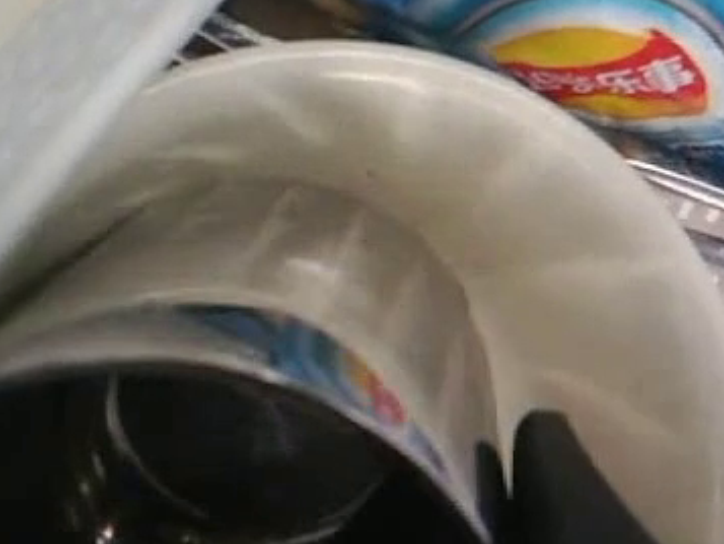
Is the steel cup at (179, 476) farther from the camera than the surface at (666, 181)? no
what is the distance from camera to the surface at (698, 33) minus the distance to the surface at (528, 482)
Use cm. No need to be exact. Just the number. 5
Between the surface at (674, 1) and the surface at (526, 506), which is nearer the lens? surface at (526, 506)
Find which of the surface at (173, 484) and the surface at (684, 175) lies farther from the camera. surface at (684, 175)
